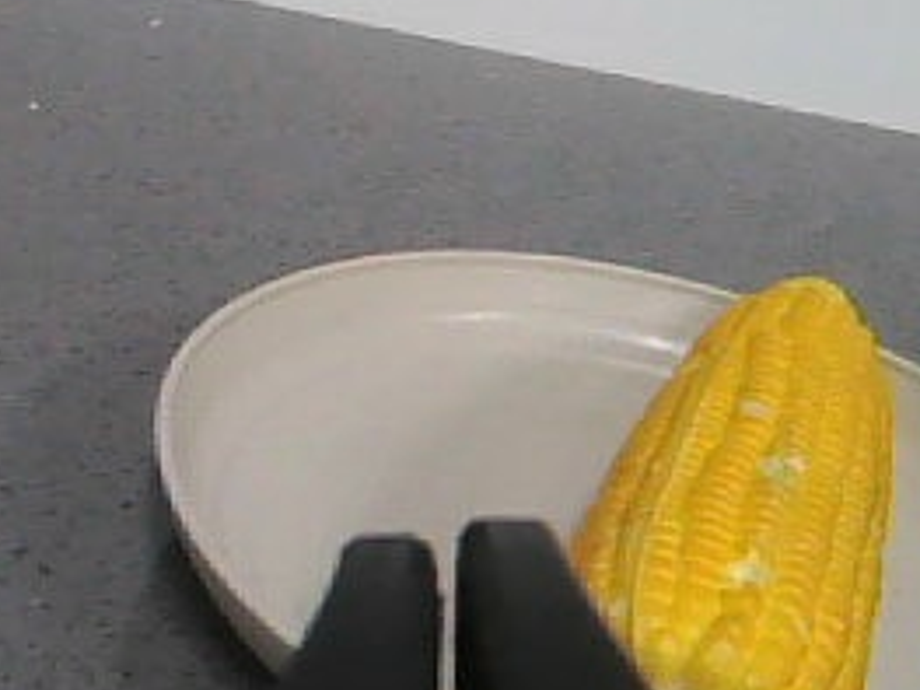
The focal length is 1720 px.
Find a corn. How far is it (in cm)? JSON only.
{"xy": [729, 544], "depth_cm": 30.8}
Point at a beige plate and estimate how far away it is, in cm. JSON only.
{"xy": [425, 394], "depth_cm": 41.1}
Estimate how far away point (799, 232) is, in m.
0.575
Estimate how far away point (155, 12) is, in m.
0.661
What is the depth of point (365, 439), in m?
0.388
